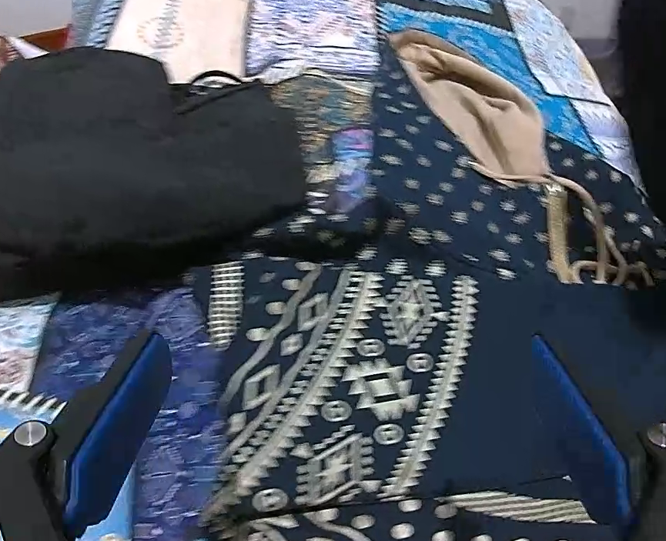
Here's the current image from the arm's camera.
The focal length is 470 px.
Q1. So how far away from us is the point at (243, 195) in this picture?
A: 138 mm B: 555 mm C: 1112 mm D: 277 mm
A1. D

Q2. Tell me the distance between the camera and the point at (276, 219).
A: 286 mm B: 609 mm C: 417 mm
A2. A

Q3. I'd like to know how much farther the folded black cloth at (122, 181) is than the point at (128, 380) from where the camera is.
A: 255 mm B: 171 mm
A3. B

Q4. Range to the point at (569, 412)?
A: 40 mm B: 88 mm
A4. B

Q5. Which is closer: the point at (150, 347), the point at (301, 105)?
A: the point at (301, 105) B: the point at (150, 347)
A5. B

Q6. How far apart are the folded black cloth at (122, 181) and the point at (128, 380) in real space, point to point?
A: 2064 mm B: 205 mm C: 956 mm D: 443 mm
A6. B

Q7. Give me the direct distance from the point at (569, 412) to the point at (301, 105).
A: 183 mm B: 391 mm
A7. B

